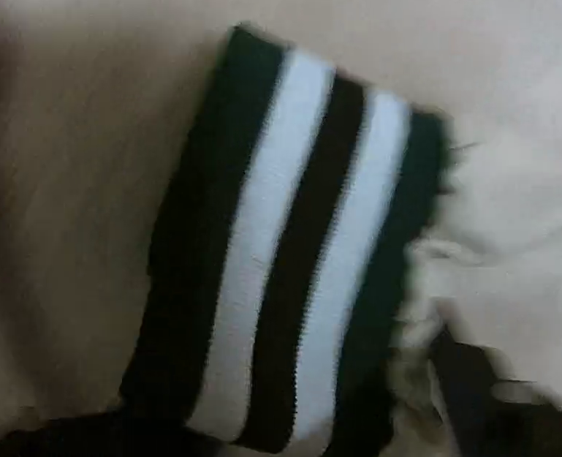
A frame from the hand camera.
1. Tell which is farther away: the point at (338, 388) or the point at (545, 308). Reply in plain English.
I'd go with the point at (545, 308).
2. Find the distance between the point at (522, 224) and the camera. Reply in plain English.
It's about 0.139 m away.
3. depth of the point at (61, 352)
Reply in plain English.
Depth: 0.102 m.
4. Could you tell me how far apart the point at (256, 108) and the point at (50, 157) really are? Reply in plain English.
0.052 m
5. Find the distance between the point at (50, 157) and the camera. Reply in plain English.
I'd estimate 0.097 m.
6. I'd like the distance from the camera to the point at (256, 108). Reply in plain English.
The point at (256, 108) sits about 0.087 m away.
